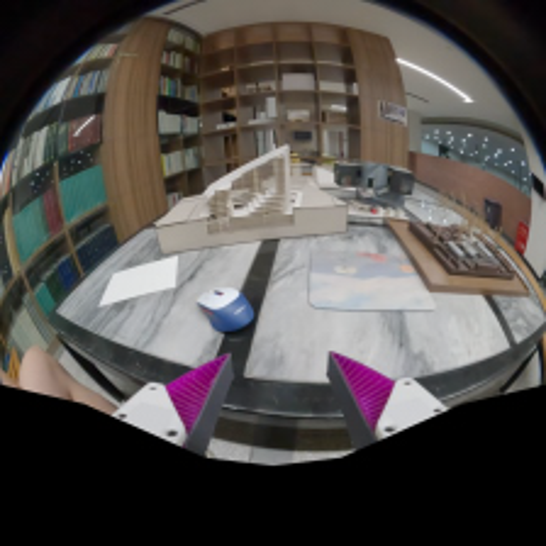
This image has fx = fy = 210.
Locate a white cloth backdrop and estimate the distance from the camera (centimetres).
White cloth backdrop not found
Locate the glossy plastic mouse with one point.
(227, 310)
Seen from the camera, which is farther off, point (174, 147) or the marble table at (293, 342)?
Point (174, 147)
